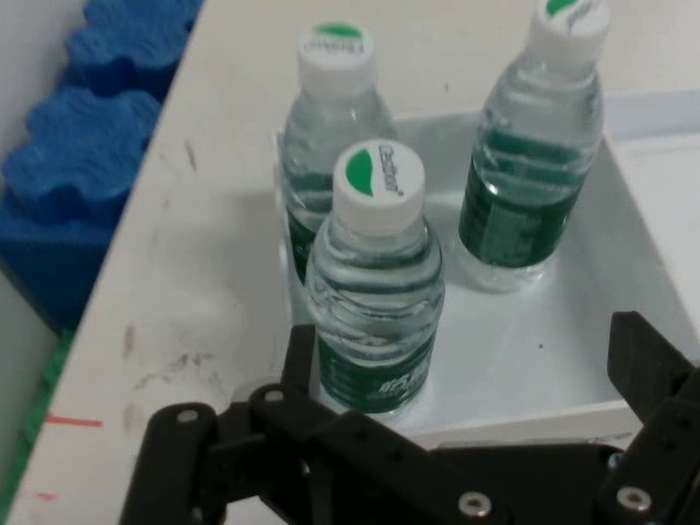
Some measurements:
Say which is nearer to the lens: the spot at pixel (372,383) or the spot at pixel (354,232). The spot at pixel (354,232) is nearer.
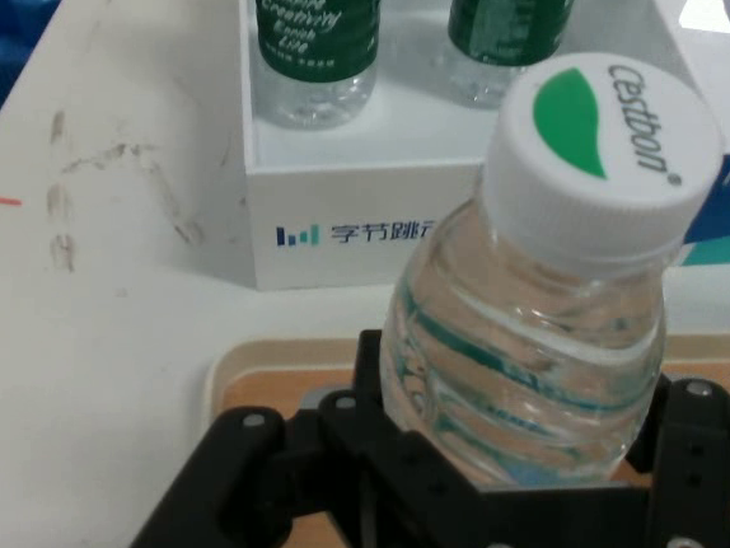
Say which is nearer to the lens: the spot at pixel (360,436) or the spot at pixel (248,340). The spot at pixel (360,436) is nearer.
